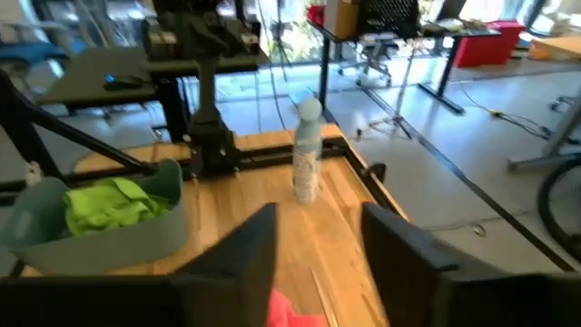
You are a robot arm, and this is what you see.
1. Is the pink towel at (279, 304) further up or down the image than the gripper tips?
down
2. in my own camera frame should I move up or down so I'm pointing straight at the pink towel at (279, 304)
down
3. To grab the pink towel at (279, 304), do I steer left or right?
left
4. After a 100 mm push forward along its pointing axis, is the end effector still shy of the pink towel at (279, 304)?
yes
